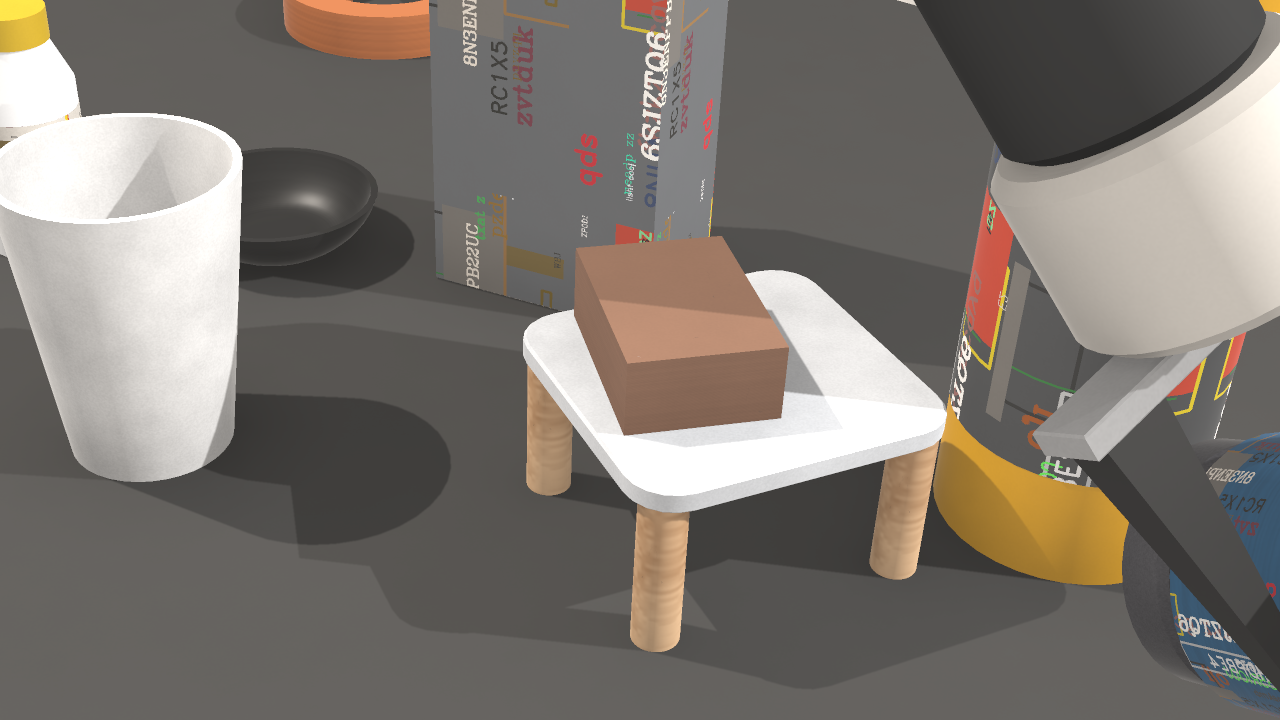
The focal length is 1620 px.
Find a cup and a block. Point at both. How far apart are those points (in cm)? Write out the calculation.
Cup: pixel (130, 283), depth ≈ 50.5 cm
Block: pixel (678, 335), depth ≈ 48.6 cm
Difference across the image ≈ 17.1 cm
Depth difference = 50.5 - 48.6 = 1.9 cm
Total distance = √(difference across the image² + depth difference²) = √(17.1² + 1.9²) = 17.2 cm
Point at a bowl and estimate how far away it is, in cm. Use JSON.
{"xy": [300, 204], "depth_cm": 72.0}
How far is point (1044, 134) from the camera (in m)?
0.289
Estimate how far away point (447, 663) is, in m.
0.490
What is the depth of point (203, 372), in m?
0.543
